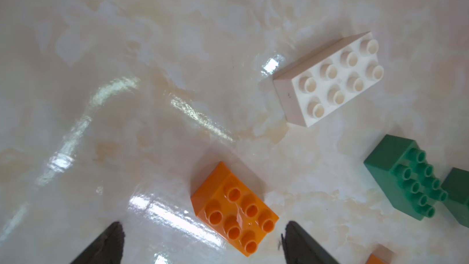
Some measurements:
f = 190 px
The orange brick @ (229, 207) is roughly 0.031 m across.
